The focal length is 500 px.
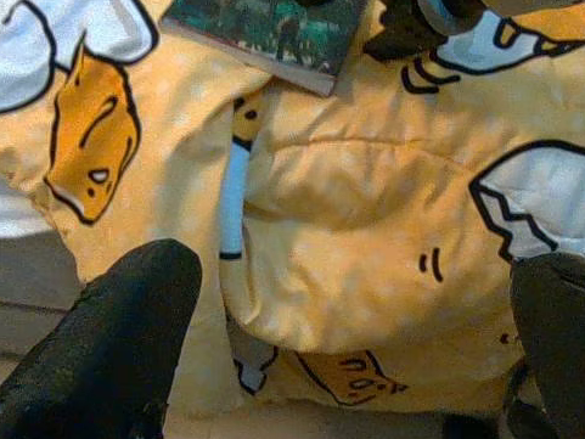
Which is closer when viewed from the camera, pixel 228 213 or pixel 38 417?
pixel 38 417

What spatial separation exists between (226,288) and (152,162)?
107 millimetres

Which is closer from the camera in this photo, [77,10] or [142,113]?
[142,113]

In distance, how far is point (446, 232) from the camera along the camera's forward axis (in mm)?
366

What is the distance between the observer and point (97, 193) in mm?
397

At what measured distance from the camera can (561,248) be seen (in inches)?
13.96

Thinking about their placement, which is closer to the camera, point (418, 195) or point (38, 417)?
point (38, 417)

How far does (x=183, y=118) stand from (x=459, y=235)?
213mm

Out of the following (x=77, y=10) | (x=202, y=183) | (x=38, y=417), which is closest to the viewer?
(x=38, y=417)

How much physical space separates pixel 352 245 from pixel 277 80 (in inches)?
5.56

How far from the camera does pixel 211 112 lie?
34.5 cm

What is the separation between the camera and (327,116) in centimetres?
38.2

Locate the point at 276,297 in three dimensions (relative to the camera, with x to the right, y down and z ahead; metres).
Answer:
(-0.012, 0.062, 0.394)

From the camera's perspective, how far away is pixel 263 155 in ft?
1.264

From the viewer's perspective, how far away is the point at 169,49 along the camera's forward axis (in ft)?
1.221

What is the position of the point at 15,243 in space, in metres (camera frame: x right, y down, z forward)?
(-0.275, 0.024, 0.504)

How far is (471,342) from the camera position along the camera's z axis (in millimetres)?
438

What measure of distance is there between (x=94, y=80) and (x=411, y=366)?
0.394 meters

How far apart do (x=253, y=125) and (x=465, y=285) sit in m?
0.198

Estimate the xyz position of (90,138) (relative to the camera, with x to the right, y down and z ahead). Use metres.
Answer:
(-0.154, -0.062, 0.388)

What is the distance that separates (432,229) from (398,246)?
0.029m

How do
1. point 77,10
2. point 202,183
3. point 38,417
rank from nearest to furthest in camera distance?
point 38,417 → point 202,183 → point 77,10

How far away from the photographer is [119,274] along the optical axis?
0.081 metres
